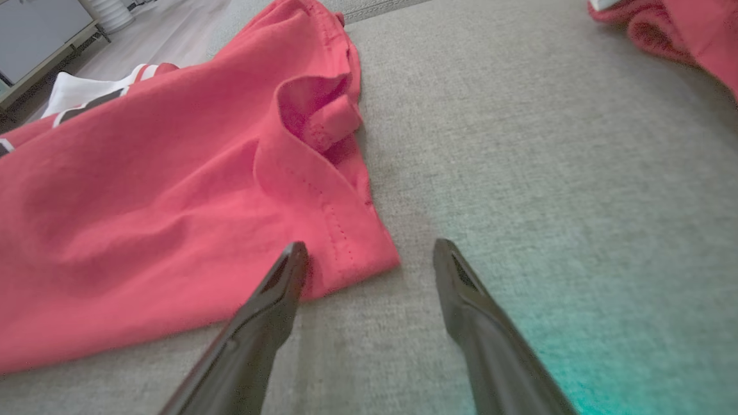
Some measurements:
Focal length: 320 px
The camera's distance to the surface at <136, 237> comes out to 114 mm.
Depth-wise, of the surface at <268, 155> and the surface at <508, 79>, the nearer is the surface at <268, 155>.
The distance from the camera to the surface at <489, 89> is 146 mm.
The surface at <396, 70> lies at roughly 177 mm from the camera.
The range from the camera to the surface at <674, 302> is 77 mm.
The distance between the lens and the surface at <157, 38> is 1970 mm.
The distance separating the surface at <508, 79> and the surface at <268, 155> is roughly 114 mm.
